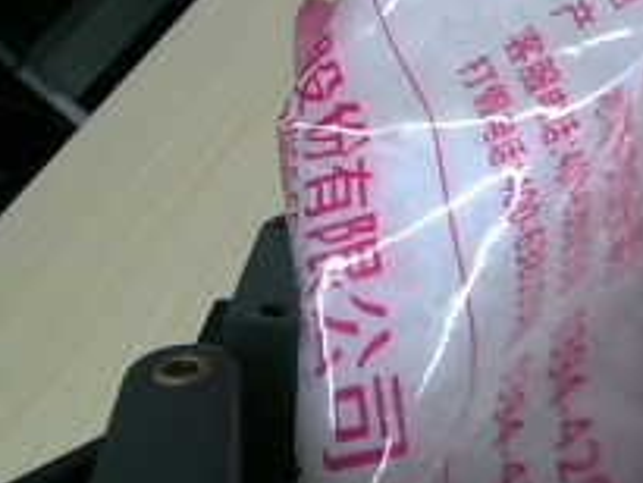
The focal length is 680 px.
**Question:** What is the true 3D distance from the spot at (403, 202) to the spot at (54, 428), in cm? No need to be exact. Format: JSON
**Answer:** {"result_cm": 28}

**Question:** What distance separates the spot at (406, 261) from the camera, in cm? No need to be exact. Format: JSON
**Answer:** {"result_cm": 9}

**Question:** Quick one: depth of the spot at (76, 352), in cm? No need to be exact. Format: JSON
**Answer:** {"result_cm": 34}

